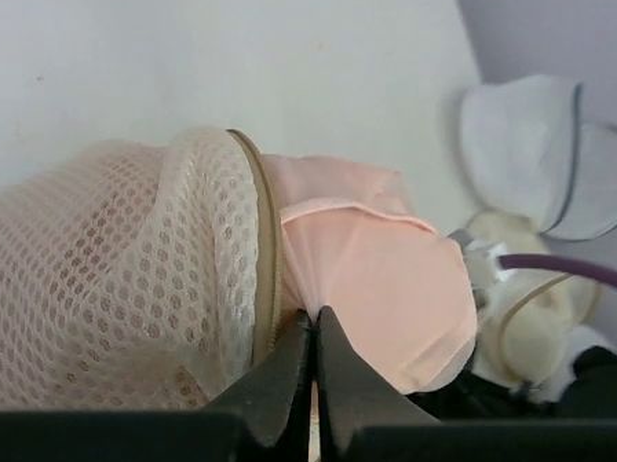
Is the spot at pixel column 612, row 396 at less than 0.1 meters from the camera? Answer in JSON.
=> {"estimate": false}
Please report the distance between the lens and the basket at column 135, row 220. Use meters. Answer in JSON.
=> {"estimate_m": null}
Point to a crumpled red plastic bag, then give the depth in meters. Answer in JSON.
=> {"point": null, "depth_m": null}
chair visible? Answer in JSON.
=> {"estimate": false}
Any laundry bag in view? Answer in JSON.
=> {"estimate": true}
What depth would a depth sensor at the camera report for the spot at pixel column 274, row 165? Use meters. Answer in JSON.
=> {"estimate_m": 0.163}
